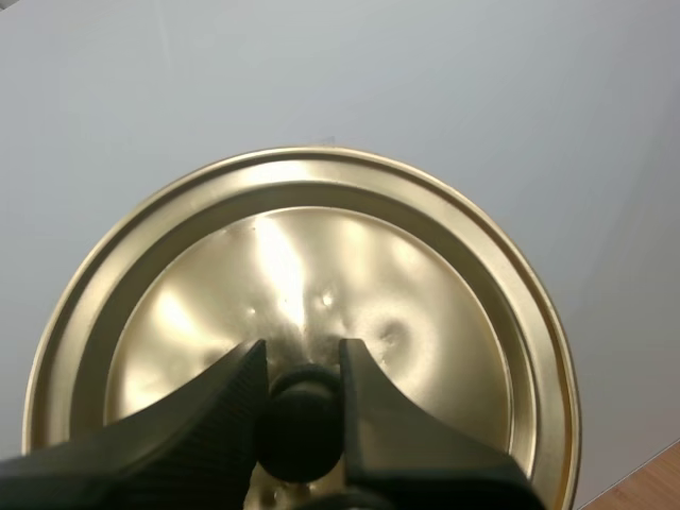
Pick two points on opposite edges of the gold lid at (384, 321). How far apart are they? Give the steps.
Physical size ≈ 16.1 cm
Endpoints: (68, 287), (566, 341)
Size in pixels = √((566 - 68)² + (341 - 287)²) = 501 px
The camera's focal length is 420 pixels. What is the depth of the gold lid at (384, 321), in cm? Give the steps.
Distance = focal length · physical size / size in pixels = 420 · 16.1 / 501 = 13.5 cm
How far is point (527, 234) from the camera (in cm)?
42.6
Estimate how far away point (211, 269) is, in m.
0.14
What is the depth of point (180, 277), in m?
0.14
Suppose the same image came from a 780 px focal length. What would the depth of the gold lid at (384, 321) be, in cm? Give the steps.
Distance = focal length · physical size / size in pixels = 780 · 16.1 / 501 = 25.1 cm
